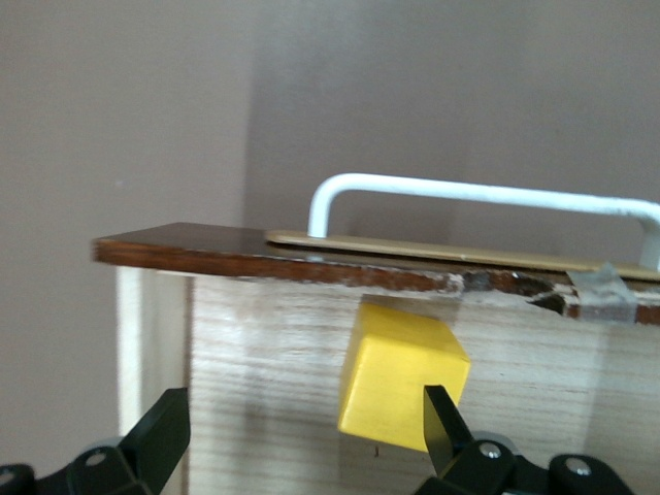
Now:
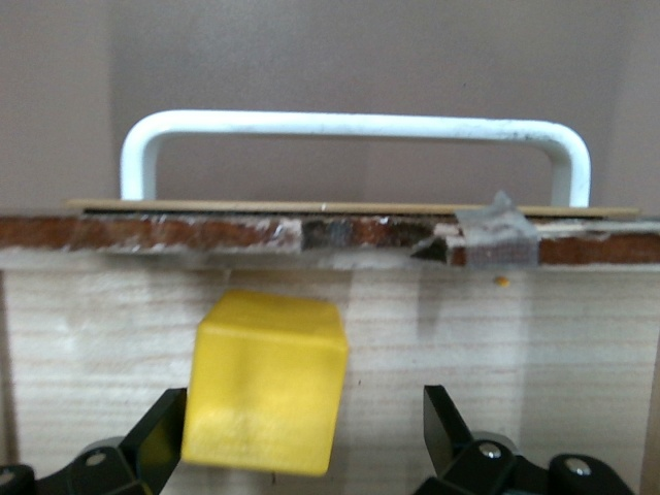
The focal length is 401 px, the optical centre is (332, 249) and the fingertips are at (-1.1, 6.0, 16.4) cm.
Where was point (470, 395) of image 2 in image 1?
[545, 407]
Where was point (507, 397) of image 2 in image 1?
[577, 413]
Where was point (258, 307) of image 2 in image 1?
[393, 322]
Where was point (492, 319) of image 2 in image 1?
[572, 348]
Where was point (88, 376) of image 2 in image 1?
[246, 357]
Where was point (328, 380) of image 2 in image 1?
[453, 385]
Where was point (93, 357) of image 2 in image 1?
[252, 343]
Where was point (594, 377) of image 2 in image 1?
[656, 406]
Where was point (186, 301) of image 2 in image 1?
[327, 308]
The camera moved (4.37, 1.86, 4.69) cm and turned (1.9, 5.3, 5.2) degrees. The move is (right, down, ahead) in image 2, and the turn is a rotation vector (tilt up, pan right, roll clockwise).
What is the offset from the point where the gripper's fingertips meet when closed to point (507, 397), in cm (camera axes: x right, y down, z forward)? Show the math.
Same point in image 1: (577, 413)
Lens distortion: small
With the camera's turn undone = (577, 413) rotated by (-1.9, -5.3, -5.2) degrees = (545, 399)
Disparity in x = 545 − 507 = 38 px
Pixels from centre = 545 − 332 = 213 px
Depth = (focal length × move right − pixels from centre × move ahead) / disparity = (401 × 4.37 − 213 × 4.69) / 38 = (1752.37 − 998.97) / 38 = 753.4 / 38 = 19.8 cm
Right of the camera ≈ 8.8 cm
Down from the camera ≈ 7.4 cm
From the fingertips = (right, down, depth) − fingertips = (8.8, 7.4, 19.8) − (-1.1, 6.0, 16.4) = (9.9, 1.4, 3.4) cm
If I closed now, would that point be between the fingertips? no
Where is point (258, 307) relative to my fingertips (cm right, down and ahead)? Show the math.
Same point in image 1: (393, 322)
Lens distortion: small
With the camera's turn undone = (393, 322) rotated by (-1.9, -5.3, -5.2) degrees = (363, 331)
Disparity in x = 363 − 258 = 105 px
Pixels from centre = 363 − 332 = 31 px
Depth = (focal length × move right − pixels from centre × move ahead) / disparity = (401 × 4.37 − 31 × 4.69) / 105 = (1752.37 − 145.39) / 105 = 1606.98 / 105 = 15.3 cm
Right of the camera = (x − centre x) × depth / focal length = (258 − 332) × 15.3 / 401 = -2.8 cm
Down from the camera = (y − centre y) × depth / focal length = (307 − 249) × 15.3 / 401 = 2.2 cm
From the fingertips = (right, down, depth) − fingertips = (-2.8, 2.2, 15.3) − (-1.1, 6.0, 16.4) = (-1.7, -3.8, -1.1) cm
If I closed now, would that point be between the fingertips? no
